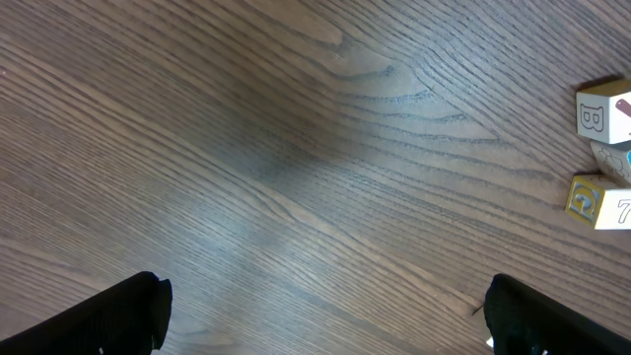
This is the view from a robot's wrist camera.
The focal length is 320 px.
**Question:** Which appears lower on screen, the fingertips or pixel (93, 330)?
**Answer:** Pixel (93, 330)

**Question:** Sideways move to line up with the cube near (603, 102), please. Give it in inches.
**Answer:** Right: 6.9 inches

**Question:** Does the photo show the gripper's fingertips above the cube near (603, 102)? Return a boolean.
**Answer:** False

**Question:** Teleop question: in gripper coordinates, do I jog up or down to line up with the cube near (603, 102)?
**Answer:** Up

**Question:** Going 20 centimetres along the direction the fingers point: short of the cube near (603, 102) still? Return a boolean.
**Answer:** False

